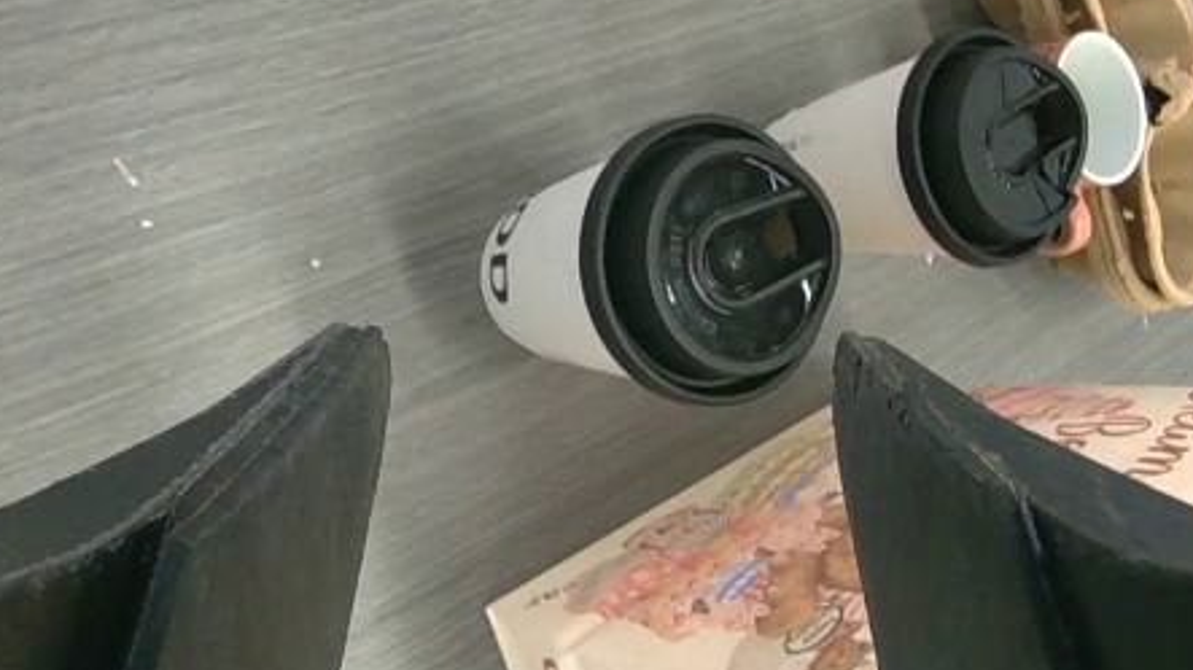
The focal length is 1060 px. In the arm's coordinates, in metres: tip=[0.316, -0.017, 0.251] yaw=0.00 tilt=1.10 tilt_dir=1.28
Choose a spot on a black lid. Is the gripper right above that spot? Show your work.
Black lid: at (989, 119)
Where the gripper would land: (250, 364)
Error right in the image ≈ 0.227 m
Error up in the image ≈ 0.087 m
Image right, in the arm's axes = (cos(yaw), sin(yaw)) = (cos(0.00), sin(0.00)) = (1.000, 0.000)
Image up, in the arm's axes = (-sin(yaw), cos(yaw)) = (0.000, 1.000)
Move = error right · image right + error up · image up = 0.227 · (1.000, 0.000) + 0.087 · (0.000, 1.000) = (0.227, 0.087) m
Target = tip + move = (0.316, -0.017) + (0.227, 0.087) = (0.543, 0.070) m
Length of the move = √(0.227² + 0.087²) = 0.243 m
Lined up (within 0.02 m)? 0.243 ≥ 0.02, so no
